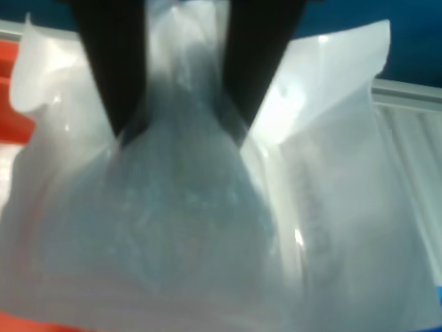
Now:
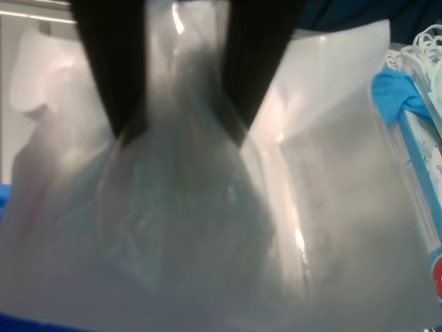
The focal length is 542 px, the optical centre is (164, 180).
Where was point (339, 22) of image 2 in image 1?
out of view
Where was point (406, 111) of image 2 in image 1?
out of view
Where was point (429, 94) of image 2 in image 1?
out of view
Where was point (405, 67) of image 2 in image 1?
out of view
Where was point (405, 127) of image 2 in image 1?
out of view
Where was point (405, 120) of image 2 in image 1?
out of view
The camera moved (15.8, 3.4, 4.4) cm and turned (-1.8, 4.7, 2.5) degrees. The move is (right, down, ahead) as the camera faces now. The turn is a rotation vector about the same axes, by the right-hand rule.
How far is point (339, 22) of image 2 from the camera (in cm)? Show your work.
Same point in image 1: out of view, so can't triangulate
Estimated depth: about 64.2 cm
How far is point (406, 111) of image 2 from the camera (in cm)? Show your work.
Same point in image 1: out of view, so can't triangulate
Estimated depth: about 44.8 cm
